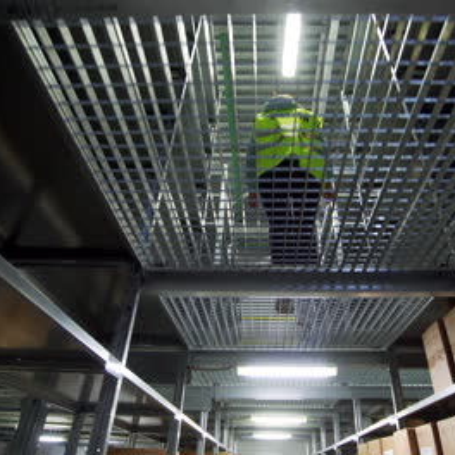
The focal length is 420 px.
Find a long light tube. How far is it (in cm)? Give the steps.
Location: (286, 371)
Edges: (236, 371), (336, 371)
Apparent span = 336 - 236 = 100 px
True span: about 109.9 cm
Distance from the camera = focal length * true span / apparent span = 420 * 109.9 / 100 = 461.6 cm
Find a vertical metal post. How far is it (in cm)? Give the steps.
Location: (395, 383)
Edges: (392, 347), (398, 428)
Apparent span = sqrt((398 - 392)^2 + (428 - 347)^2) = 81 px
True span: about 77.5 cm
Distance from the camera = focal length * true span / apparent span = 420 * 77.5 / 81 = 401.9 cm
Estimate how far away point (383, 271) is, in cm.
270.4
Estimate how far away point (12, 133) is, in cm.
187.4
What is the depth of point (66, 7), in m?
1.46
